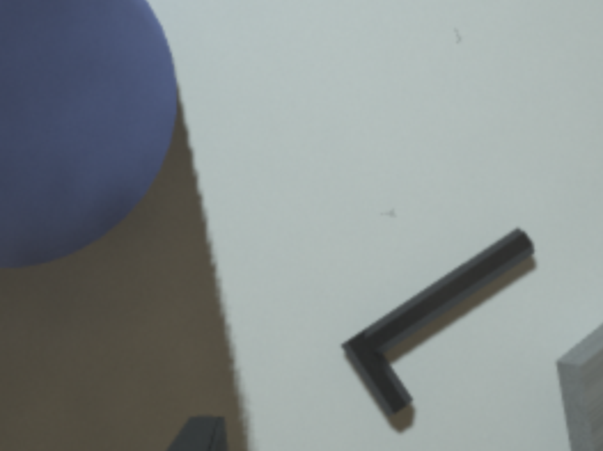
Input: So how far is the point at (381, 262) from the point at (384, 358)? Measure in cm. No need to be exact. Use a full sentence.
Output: In the real scene, the point at (381, 262) and the point at (384, 358) are separated by 2 centimetres, point to point.
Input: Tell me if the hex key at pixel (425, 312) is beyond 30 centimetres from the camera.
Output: No.
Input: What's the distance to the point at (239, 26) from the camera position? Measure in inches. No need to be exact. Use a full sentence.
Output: The distance from the camera to the point at (239, 26) is 7 inches.
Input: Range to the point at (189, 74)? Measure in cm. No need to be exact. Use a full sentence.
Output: In camera coordinates, the point at (189, 74) has a depth of 18 centimetres.
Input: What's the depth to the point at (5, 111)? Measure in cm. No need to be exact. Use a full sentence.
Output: The distance between the lens and the point at (5, 111) is 11 centimetres.
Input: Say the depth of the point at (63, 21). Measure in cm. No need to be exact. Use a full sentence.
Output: The z-distance from the camera to the point at (63, 21) is 12 centimetres.
